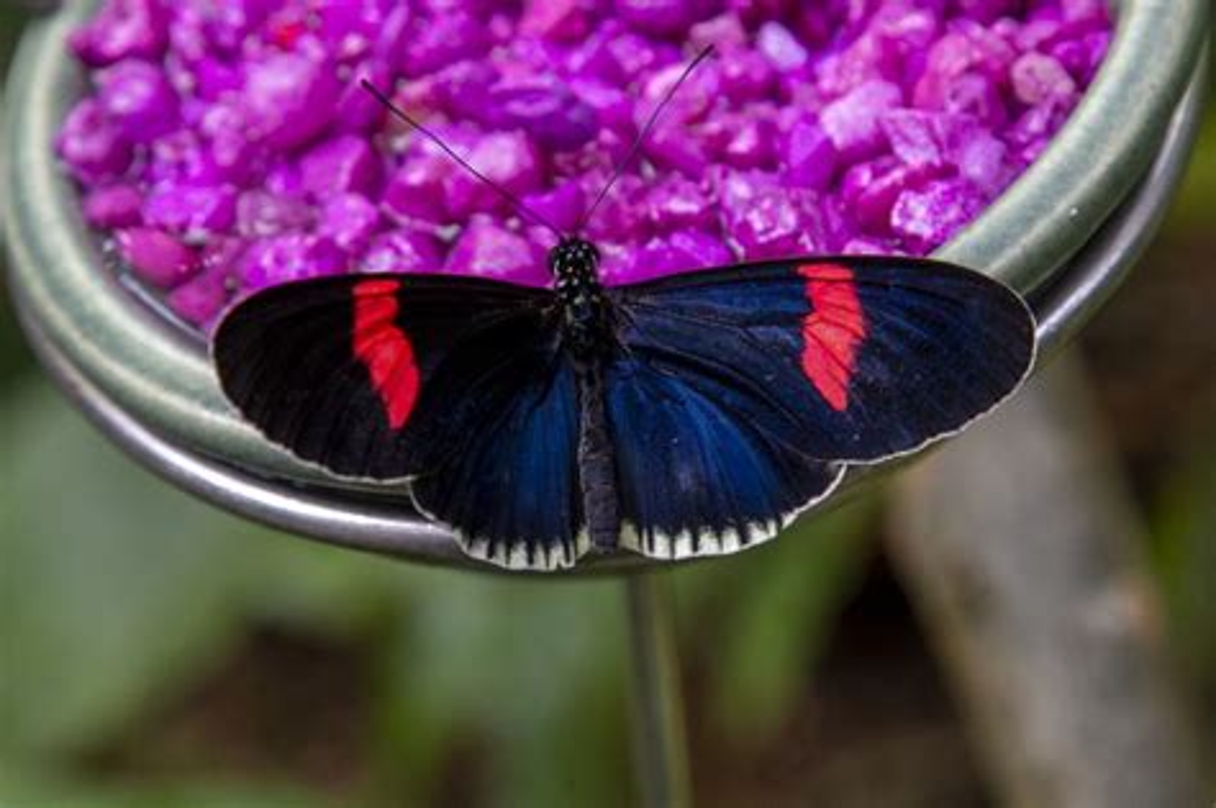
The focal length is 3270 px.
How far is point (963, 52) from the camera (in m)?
0.302
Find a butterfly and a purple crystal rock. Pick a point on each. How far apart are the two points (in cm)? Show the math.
Butterfly: at (622, 391), depth ≈ 27.9 cm
Purple crystal rock: at (496, 255), depth ≈ 29.5 cm
Gap in the image plane ≈ 1.7 cm
Depth gap = 29.5 − 27.9 = 1.6 cm
Distance = √(gap in the image plane² + depth gap²) = √(1.7² + 1.6²) = 2.3 cm
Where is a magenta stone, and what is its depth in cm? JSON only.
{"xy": [291, 260], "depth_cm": 29.7}
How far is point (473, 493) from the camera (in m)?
0.275
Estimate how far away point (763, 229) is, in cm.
29.2
